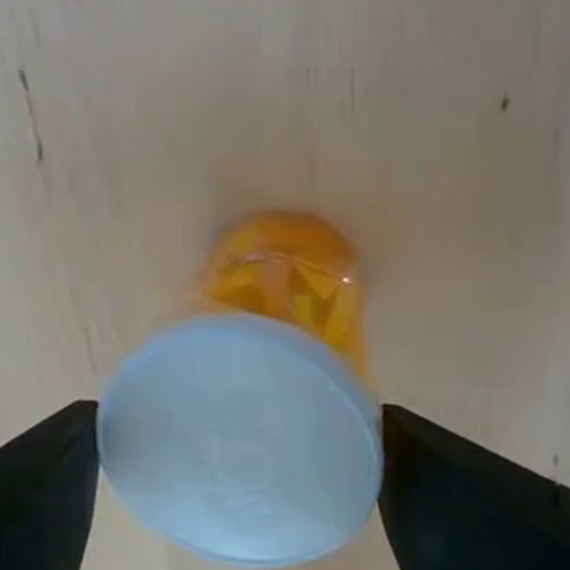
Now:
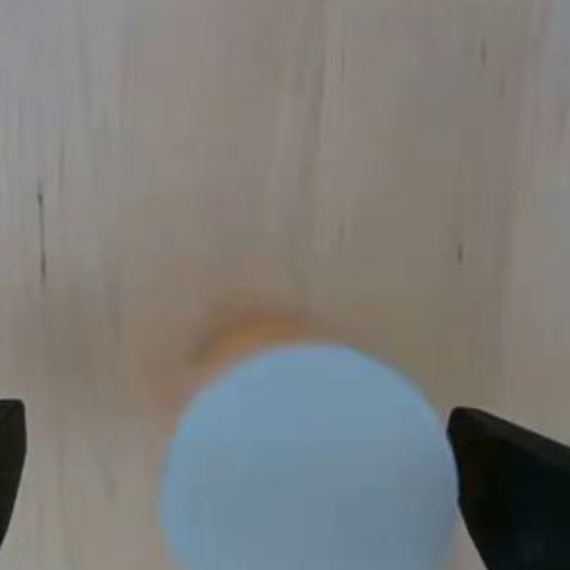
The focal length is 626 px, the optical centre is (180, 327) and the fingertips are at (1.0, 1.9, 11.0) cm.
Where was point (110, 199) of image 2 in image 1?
[93, 81]
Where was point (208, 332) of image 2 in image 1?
[216, 226]
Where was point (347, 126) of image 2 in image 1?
out of view
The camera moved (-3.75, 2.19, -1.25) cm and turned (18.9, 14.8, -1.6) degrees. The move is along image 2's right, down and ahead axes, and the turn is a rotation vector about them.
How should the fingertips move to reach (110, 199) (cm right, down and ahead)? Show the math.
Match in image 1: (93, 81)
Lens distortion: small
Without the rotation = (93, 81) rotated by (-18.9, -14.8, 1.6) degrees = (-66, 287)
Disparity in x = -66 - 110 = -176 px
Pixels from centre = -66 - 180 = -246 px
Depth = (focal length * move right - pixels from centre * move ahead) / disparity = (626 * (-3.75) - (-246) * (-1.25)) / (-176) = (-2347.5 - 307.5) / (-176) = -2655 / (-176) = 15.1 cm
Right of the camera = (x - centre x) * depth / focal length = (110 - 180) * 15.1 / 626 = -1.7 cm
Down from the camera = (y - centre y) * depth / focal length = (199 - 327) * 15.1 / 626 = -3.1 cm
Offset = (right, down, depth) - fingertips = (-1.7, -3.1, 15.1) - (1.0, 1.9, 11.0) = (-2.7, -5.0, 4.1) cm
Would closing now pinch that exact spot? no
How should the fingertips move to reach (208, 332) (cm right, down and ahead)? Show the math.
Match in image 1: (216, 226)
Lens distortion: small
Without the rotation = (216, 226) rotated by (-18.9, -14.8, 1.6) degrees = (51, 434)
Disparity in x = 51 - 208 = -157 px
Pixels from centre = 51 - 180 = -129 px
Depth = (focal length * move right - pixels from centre * move ahead) / disparity = (626 * (-3.75) - (-129) * (-1.25)) / (-157) = (-2347.5 - 161.25) / (-157) = -2508.75 / (-157) = 16.0 cm
Right of the camera = (x - centre x) * depth / focal length = (208 - 180) * 16.0 / 626 = 0.7 cm
Down from the camera = (y - centre y) * depth / focal length = (332 - 327) * 16.0 / 626 = 0.1 cm
Offset = (right, down, depth) - fingertips = (0.7, 0.1, 16.0) - (1.0, 1.9, 11.0) = (-0.3, -1.8, 5.0) cm
Would closing now pinch that exact spot? no
